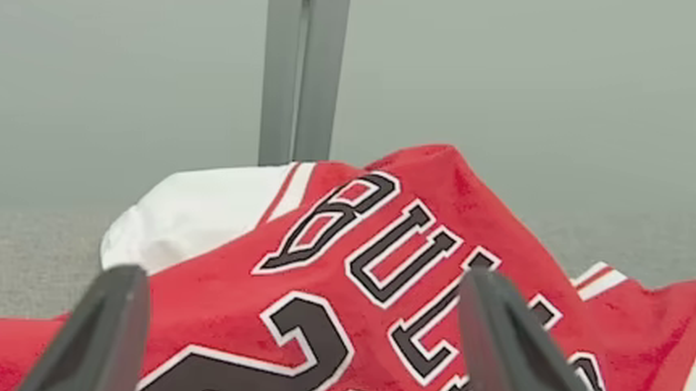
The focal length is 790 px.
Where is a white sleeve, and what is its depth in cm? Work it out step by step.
Position in the image: (204, 206)
Edge pixels: (101, 248), (310, 164)
Apparent span = √((310 - 101)² + (248 - 164)²) = 225 px
True span ≈ 10.8 cm
Depth = focal length × true span / apparent span = 790 × 10.8 / 225 = 37.9 cm
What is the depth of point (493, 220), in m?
0.332
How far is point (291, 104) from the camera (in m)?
0.786
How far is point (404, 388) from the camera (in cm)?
30.1
